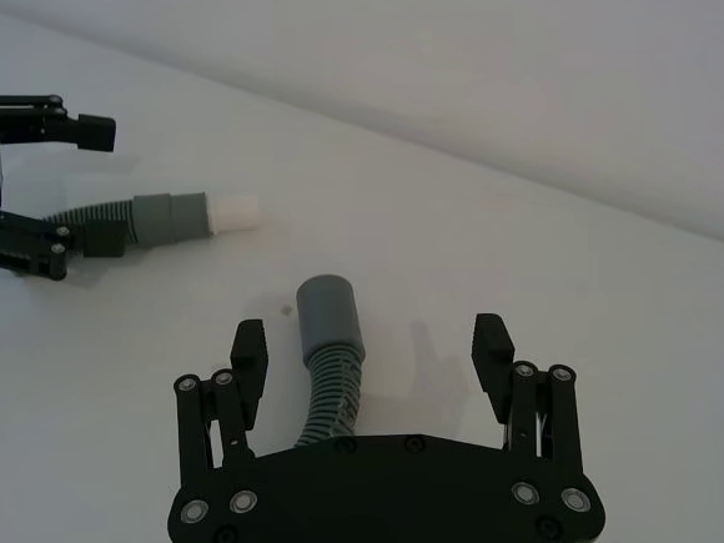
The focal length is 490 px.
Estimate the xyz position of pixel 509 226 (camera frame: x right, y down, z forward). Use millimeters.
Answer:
(82, -25, 275)

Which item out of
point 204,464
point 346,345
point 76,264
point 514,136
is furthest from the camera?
point 514,136

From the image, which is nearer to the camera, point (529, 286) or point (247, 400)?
point (247, 400)

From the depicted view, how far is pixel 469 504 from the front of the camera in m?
0.101

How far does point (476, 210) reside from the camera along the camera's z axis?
0.919 ft

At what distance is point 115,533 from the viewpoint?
17.0cm

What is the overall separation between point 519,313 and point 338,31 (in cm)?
21.2

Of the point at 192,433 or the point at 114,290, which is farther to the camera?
the point at 114,290

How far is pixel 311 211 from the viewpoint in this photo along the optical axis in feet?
0.876

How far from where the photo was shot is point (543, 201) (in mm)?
290

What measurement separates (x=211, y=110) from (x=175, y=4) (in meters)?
0.102

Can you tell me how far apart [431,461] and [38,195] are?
25.6 centimetres

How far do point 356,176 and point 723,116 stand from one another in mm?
197

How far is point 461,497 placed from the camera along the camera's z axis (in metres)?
0.103

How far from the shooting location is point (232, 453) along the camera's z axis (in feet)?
0.404

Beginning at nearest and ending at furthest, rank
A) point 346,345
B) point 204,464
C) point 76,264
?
point 204,464
point 346,345
point 76,264

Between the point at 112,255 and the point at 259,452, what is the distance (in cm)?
11.2

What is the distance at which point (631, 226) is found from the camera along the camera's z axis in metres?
0.283

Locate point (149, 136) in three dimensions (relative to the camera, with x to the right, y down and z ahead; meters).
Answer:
(-0.130, -0.082, 0.295)

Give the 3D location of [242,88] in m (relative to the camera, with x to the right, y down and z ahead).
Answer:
(-0.091, -0.140, 0.371)

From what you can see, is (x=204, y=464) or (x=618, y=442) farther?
(x=618, y=442)

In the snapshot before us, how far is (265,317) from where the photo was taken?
8.87 inches

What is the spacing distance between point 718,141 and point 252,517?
30.2cm
